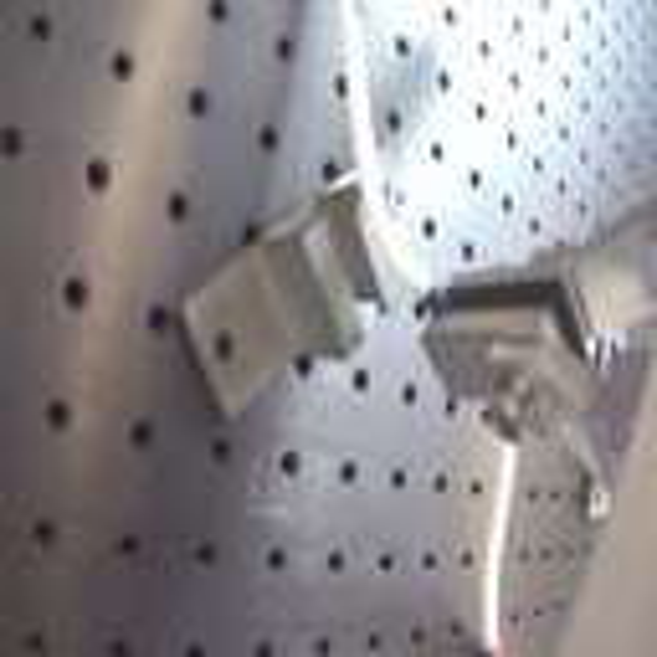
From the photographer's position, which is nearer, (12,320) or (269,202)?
(12,320)

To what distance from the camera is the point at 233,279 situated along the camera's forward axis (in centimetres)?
15.6

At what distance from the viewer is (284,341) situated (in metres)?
0.17

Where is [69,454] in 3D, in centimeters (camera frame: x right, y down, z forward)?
(-7.0, 2.4, 13.1)

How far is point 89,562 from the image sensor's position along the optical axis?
0.438 ft

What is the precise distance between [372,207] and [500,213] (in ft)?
0.39

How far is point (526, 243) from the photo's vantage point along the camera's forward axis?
252mm

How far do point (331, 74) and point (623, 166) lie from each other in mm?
250

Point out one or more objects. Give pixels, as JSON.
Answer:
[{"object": "cable", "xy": [382, 207]}]

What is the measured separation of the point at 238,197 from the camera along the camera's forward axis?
16.0cm

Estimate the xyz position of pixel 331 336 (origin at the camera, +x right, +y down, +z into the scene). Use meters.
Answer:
(-0.001, 0.001, 0.150)

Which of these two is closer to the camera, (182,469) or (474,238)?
(182,469)

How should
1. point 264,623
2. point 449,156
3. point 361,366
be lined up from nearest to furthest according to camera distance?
1. point 264,623
2. point 361,366
3. point 449,156

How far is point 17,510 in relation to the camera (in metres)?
0.12

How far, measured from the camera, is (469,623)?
0.762 feet

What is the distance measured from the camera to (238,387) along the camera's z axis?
0.16 m

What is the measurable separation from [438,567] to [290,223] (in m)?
0.13

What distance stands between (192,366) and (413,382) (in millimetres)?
89
